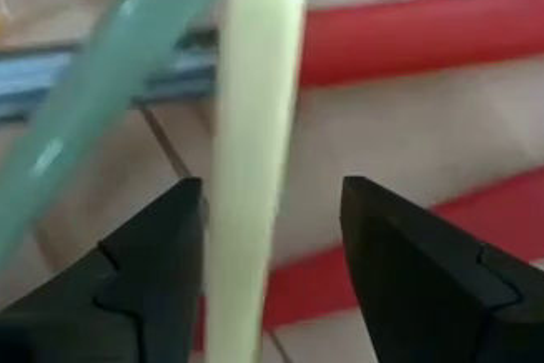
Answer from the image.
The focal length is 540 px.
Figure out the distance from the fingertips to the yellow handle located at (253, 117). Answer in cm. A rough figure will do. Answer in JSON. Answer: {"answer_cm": 2}
